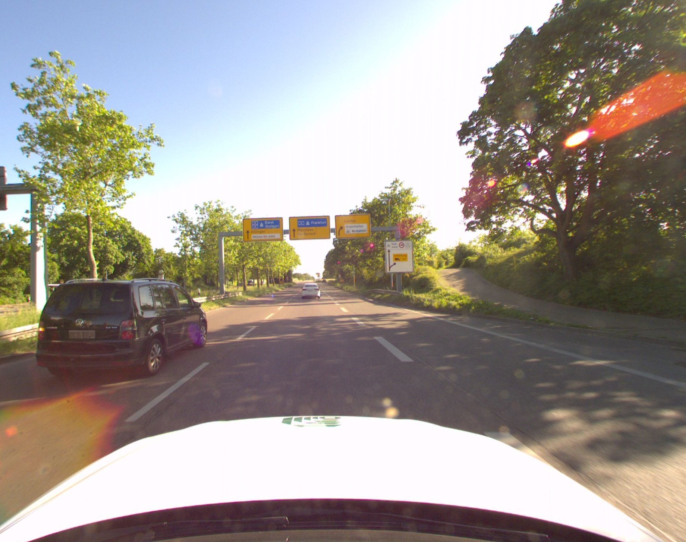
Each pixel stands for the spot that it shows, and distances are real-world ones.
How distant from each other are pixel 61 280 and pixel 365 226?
27.0 m

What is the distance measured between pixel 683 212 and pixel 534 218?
8394 millimetres

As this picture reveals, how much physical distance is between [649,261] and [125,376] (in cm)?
1736

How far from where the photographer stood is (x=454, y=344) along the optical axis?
30.1ft

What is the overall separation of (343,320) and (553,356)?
8.38 meters

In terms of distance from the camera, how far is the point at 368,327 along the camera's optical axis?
12.5 meters

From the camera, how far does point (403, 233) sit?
37.2m

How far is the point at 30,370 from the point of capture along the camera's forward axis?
13.8 feet

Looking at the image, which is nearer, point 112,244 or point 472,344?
point 472,344

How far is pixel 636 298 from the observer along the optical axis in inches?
547

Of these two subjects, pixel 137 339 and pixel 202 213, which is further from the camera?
pixel 202 213

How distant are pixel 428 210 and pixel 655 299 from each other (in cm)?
2325

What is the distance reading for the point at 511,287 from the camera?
69.0 feet

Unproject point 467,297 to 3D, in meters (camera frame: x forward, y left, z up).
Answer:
(19.46, -6.29, -1.38)

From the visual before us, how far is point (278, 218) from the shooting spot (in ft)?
100

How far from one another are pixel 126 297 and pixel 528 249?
2624 cm

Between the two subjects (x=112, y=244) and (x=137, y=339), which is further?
(x=112, y=244)

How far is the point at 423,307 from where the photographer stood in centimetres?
2056

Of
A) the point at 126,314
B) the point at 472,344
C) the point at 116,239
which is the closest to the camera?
the point at 126,314

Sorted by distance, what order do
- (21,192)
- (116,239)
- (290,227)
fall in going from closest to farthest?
(21,192), (290,227), (116,239)

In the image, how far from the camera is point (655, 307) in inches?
519

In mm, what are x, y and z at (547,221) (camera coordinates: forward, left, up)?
(21465, -11183, 2704)

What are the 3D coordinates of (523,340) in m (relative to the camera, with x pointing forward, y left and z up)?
(9.91, -4.61, -1.78)
